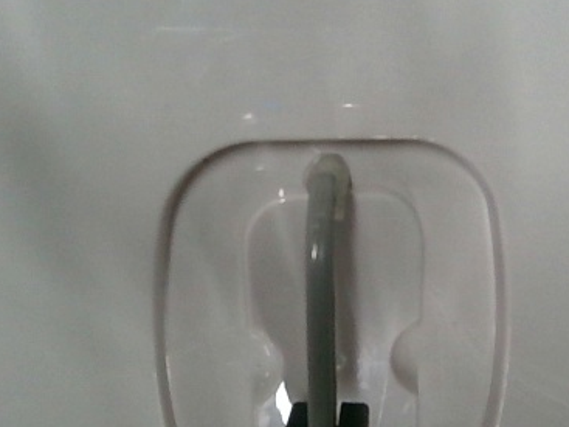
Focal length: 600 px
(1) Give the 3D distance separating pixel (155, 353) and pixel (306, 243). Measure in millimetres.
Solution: 69
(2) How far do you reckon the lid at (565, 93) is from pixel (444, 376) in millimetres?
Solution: 98
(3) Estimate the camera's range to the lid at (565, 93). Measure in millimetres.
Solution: 172
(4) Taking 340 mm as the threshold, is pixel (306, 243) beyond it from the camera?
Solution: No
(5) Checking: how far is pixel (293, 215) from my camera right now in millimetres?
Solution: 184
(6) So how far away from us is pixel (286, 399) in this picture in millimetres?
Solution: 196
